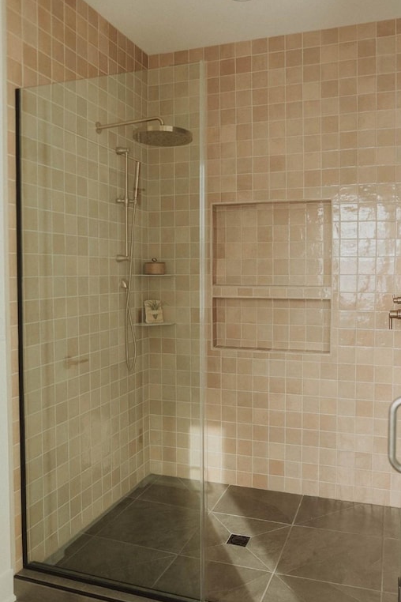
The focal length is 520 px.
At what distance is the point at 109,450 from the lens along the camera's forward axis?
236 cm

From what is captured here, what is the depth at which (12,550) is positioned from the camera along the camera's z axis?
237 centimetres

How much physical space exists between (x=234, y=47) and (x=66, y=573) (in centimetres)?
315

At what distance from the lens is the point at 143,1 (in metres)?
2.80

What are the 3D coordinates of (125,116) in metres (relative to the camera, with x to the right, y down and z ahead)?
(-0.32, -0.79, 2.21)

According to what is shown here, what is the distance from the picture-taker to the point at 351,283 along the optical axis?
125 inches

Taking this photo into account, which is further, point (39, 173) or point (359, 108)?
point (359, 108)

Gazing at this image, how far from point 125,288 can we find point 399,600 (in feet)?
5.32

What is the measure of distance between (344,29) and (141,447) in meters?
2.68

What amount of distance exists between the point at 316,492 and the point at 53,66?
2875 mm

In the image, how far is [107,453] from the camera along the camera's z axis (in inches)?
93.1

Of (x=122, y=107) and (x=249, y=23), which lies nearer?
(x=122, y=107)

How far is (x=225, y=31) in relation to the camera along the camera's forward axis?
319 centimetres

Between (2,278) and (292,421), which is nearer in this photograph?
(2,278)

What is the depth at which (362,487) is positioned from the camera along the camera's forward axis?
3.23 meters

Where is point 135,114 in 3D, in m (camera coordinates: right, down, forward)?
(-0.27, -0.78, 2.17)

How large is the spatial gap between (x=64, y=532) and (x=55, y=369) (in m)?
0.74

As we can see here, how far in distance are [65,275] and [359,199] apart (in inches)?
71.2

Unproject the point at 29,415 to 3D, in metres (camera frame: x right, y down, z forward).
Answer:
(-0.78, 0.52, 2.43)

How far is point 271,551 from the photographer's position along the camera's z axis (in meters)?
2.67

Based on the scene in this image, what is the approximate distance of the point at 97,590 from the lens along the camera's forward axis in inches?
92.2
